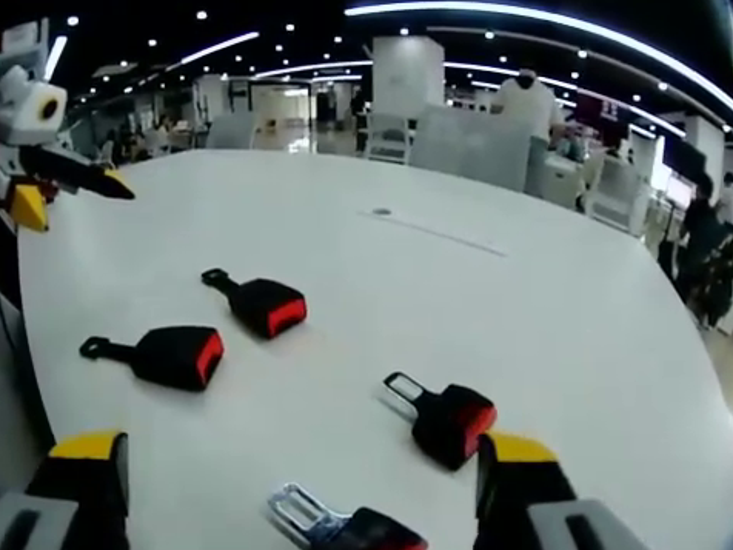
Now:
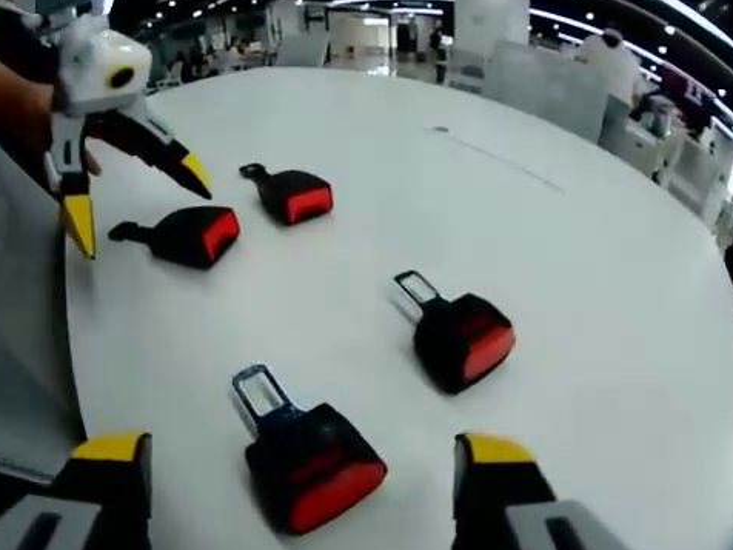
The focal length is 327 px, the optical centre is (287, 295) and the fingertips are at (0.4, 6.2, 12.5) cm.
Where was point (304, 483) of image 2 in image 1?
out of view
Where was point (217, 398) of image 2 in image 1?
[253, 520]
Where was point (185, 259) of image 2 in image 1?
[174, 382]
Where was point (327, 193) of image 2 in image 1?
[301, 303]
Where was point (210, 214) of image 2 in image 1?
[196, 337]
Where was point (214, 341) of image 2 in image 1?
[228, 465]
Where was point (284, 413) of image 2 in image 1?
[326, 523]
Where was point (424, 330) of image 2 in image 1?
[421, 424]
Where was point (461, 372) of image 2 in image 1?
[462, 451]
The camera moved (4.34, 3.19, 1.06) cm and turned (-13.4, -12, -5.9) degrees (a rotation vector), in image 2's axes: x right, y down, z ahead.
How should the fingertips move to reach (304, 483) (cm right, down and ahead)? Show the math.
Match in image 1: out of view, so can't triangulate
Depth ≈ 11.0 cm
Right of the camera ≈ 0.6 cm
Down from the camera ≈ 7.2 cm
From the fingertips = (right, down, depth) - fingertips = (0.6, 7.2, 11.0) - (0.4, 6.2, 12.5) = (0.2, 1.0, -1.5) cm
If I closed now, would that point be between the fingertips? yes
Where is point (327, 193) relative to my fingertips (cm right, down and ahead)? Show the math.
Match in image 1: (301, 303)
Lens distortion: small
With the camera's turn undone = (301, 303) rotated by (13.4, 12, 5.9) degrees = (376, 230)
Shift in x = 376 - 327 = 49 px
Pixels from centre = 376 - 287 = 89 px
Depth = (focal length · move right - pixels from centre · move ahead) / shift = (327 · 4.34 - 89 · 1.06) / 49 = (1419.18 - 94.34) / 49 = 1324.84 / 49 = 27.0 cm
Right of the camera ≈ 3.4 cm
Down from the camera ≈ -8.9 cm
From the fingertips = (right, down, depth) - fingertips = (3.4, -8.9, 27.0) - (0.4, 6.2, 12.5) = (3.0, -15.1, 14.5) cm
If I closed now, would that point be between the fingertips? no
